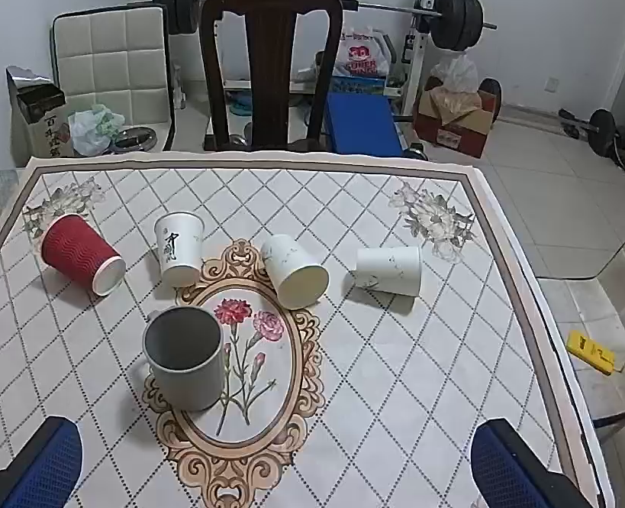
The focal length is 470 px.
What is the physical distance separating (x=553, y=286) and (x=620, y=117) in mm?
2405

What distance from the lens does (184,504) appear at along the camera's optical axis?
1.400 ft

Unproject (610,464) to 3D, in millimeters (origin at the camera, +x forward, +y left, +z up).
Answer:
(1137, -940, -624)

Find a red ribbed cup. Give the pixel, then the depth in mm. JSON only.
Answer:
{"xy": [81, 254], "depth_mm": 575}

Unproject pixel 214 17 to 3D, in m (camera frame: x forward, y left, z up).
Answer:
(1.224, 0.269, 0.691)

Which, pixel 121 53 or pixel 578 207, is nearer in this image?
pixel 121 53

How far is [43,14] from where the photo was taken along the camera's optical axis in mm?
1204

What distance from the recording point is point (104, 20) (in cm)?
129.2

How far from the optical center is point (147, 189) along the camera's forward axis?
30.64 inches

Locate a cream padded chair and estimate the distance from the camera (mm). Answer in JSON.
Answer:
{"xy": [113, 66], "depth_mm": 1381}

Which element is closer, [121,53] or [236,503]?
[236,503]

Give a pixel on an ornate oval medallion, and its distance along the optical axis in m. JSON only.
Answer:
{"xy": [247, 370], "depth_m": 0.551}

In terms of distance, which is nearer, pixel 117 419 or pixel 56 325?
pixel 117 419

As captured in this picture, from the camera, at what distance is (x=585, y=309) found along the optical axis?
1.075 m

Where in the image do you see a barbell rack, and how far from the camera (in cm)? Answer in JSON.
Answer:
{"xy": [431, 11], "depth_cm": 196.6}

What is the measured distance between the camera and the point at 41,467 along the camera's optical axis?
87 millimetres

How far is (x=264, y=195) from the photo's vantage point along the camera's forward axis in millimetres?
786

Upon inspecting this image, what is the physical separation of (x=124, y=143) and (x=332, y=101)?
97.9 cm

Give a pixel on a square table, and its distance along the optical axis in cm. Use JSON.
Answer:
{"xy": [355, 455], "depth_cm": 48.7}

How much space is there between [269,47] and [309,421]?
1141 millimetres

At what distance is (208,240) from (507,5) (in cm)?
243.7

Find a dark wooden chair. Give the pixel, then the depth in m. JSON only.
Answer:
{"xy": [271, 61], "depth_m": 1.336}

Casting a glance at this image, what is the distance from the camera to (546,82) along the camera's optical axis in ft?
8.541
